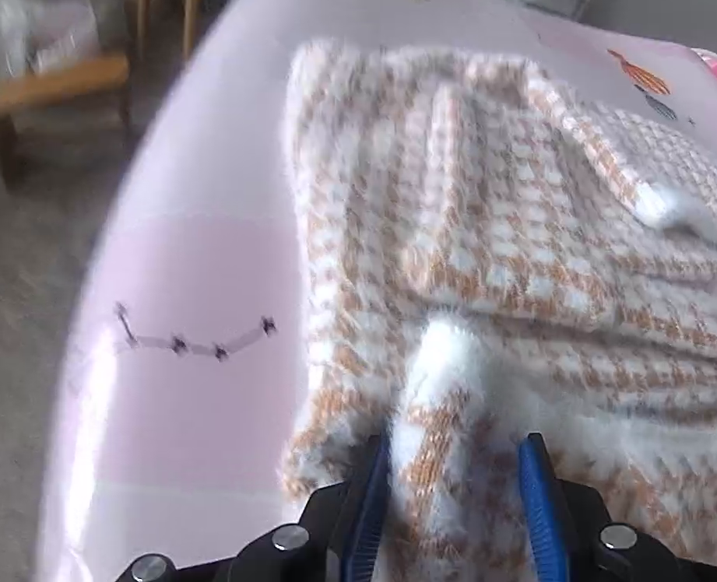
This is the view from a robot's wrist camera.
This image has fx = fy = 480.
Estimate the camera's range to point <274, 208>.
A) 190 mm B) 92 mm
A) 190 mm
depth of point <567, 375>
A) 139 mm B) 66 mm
A) 139 mm
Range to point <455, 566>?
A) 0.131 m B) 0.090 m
B) 0.090 m
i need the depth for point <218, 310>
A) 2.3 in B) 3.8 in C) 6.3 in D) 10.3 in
C) 6.3 in
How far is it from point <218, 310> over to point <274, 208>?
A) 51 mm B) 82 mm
A) 51 mm
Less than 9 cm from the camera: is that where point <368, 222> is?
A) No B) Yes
A) No
